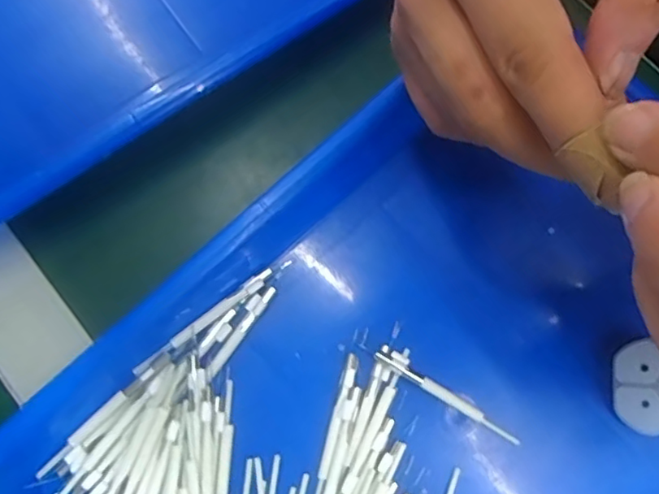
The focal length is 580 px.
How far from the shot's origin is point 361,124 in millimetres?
261

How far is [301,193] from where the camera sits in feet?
0.85

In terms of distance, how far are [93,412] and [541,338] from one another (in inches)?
7.83

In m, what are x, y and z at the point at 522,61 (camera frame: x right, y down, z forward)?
(0.053, -0.051, 0.157)

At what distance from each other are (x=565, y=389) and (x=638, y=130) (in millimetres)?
153

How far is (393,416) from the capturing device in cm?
24.6

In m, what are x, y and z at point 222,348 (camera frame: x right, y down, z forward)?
(-0.047, 0.045, 0.260)

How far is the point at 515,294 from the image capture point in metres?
0.27

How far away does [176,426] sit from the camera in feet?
0.81

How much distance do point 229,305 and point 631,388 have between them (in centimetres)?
17.7

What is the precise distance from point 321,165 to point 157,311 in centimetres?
9.4

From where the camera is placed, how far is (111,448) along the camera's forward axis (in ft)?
0.81

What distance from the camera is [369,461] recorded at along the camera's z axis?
0.789 ft

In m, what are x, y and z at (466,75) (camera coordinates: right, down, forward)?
(0.042, -0.053, 0.176)

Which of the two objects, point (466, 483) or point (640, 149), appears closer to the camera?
point (640, 149)

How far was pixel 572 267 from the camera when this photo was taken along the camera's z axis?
264mm

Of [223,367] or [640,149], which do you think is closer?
[640,149]

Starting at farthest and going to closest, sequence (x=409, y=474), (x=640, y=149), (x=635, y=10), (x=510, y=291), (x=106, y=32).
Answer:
(x=106, y=32) → (x=510, y=291) → (x=409, y=474) → (x=635, y=10) → (x=640, y=149)

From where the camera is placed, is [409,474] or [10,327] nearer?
[409,474]

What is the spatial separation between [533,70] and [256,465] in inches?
7.36

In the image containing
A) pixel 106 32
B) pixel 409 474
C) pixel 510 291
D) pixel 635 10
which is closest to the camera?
pixel 635 10

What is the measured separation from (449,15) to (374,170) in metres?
0.10

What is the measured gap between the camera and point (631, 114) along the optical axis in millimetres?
140
